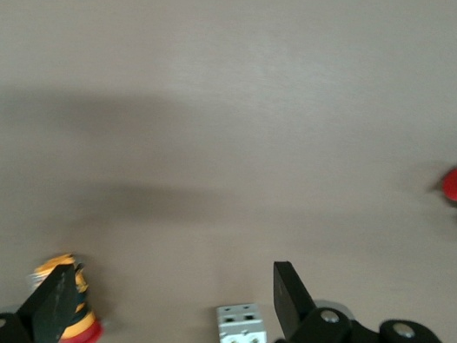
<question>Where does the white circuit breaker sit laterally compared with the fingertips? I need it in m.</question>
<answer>Right 0.049 m.</answer>
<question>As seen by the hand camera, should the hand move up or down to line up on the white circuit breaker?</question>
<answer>Down.</answer>
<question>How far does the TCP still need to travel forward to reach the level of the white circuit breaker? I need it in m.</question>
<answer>0.101 m.</answer>
